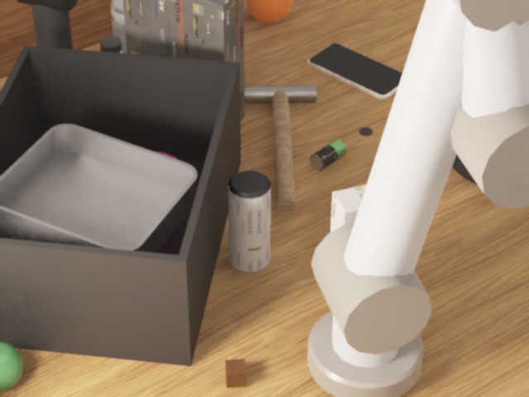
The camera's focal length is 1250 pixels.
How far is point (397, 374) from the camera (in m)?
1.444
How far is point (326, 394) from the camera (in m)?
1.465
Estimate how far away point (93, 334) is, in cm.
148.6
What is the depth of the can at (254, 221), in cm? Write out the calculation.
Actual size: about 5.1 cm
Endpoints: (229, 221), (269, 221)
Size in the image = 269 - 229 = 40 px
Depth = focal length * actual size / size in the image = 1250 * 5.1 / 40 = 159.4 cm
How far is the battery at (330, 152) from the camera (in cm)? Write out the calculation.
Actual size: about 5.5 cm
Endpoints: (312, 165), (344, 144)
Size in the image = sqrt((344 - 312)^2 + (165 - 144)^2) = 38 px
Depth = focal length * actual size / size in the image = 1250 * 5.5 / 38 = 180.9 cm
